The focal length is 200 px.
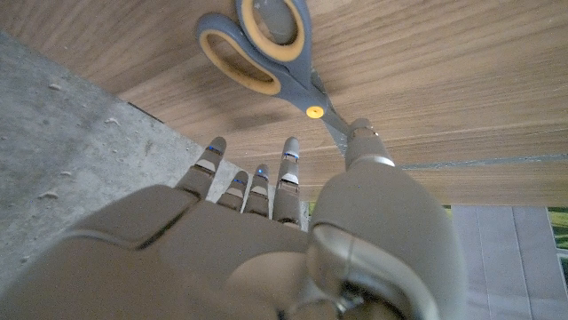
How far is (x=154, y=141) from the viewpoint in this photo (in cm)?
27.2

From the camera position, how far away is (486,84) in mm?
153

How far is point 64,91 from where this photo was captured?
200 millimetres

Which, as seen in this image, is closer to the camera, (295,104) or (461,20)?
(461,20)

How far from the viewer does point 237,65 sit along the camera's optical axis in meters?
0.166

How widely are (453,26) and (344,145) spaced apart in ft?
0.519

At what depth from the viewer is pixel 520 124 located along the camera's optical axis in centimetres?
18.8

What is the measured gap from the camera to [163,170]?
0.921 ft

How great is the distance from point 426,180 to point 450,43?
271mm

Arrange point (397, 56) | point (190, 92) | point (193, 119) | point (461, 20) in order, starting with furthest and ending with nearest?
point (193, 119) > point (190, 92) > point (397, 56) > point (461, 20)

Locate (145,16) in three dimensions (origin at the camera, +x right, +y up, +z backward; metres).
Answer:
(-0.100, 0.097, -0.139)

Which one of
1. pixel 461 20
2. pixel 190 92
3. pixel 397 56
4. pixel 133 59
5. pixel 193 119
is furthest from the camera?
pixel 193 119

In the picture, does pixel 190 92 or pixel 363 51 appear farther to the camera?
pixel 190 92

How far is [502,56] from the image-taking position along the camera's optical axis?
5.19 inches

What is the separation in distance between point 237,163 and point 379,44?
0.303 metres

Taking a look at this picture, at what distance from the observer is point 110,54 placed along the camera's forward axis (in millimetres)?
176

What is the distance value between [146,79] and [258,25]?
0.141 m

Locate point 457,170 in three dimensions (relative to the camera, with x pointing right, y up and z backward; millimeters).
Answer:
(251, -5, -293)

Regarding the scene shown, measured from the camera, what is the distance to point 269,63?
0.473 ft

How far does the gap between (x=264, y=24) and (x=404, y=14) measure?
85 millimetres

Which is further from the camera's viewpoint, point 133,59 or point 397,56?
point 133,59

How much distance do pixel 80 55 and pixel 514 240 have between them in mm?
724

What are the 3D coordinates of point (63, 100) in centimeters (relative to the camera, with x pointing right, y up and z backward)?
(-22.6, 6.1, -19.9)
